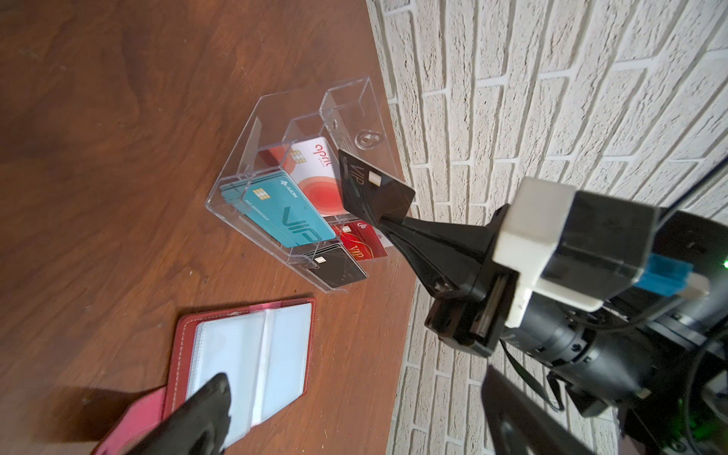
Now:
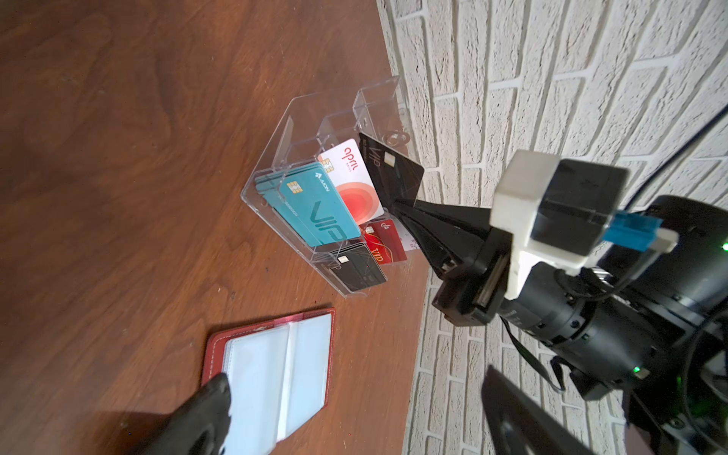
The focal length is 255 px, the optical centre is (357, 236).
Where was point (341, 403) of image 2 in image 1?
[322, 393]
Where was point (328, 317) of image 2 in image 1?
[308, 307]
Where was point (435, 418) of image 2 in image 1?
[420, 411]
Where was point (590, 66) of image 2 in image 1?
[573, 66]
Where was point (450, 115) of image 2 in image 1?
[439, 111]
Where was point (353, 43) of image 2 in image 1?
[338, 34]
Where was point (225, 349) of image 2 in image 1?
[196, 331]
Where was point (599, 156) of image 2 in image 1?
[582, 155]
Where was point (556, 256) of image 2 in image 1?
moved
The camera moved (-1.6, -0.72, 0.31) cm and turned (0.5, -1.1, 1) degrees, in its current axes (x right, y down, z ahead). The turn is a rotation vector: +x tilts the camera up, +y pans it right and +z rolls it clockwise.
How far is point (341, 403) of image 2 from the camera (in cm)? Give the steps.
In image 1: (322, 393)
Lens distortion: small, but non-square pixels can throw off triangulation
Estimated depth: about 34.4 cm
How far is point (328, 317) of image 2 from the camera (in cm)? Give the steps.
In image 1: (308, 307)
Lens distortion: small
Without the rotation = (308, 307) rotated by (-0.5, 1.1, -1) degrees = (314, 310)
Shift in x = 314 - 328 = -14 px
Pixels from centre = 314 - 357 = -43 px
Depth = (focal length * move right - pixels from centre * move ahead) / shift = (255 * (-1.6) - (-43) * 0.31) / (-14) = (-408 - (-13.33)) / (-14) = -394.67 / (-14) = 28.2 cm
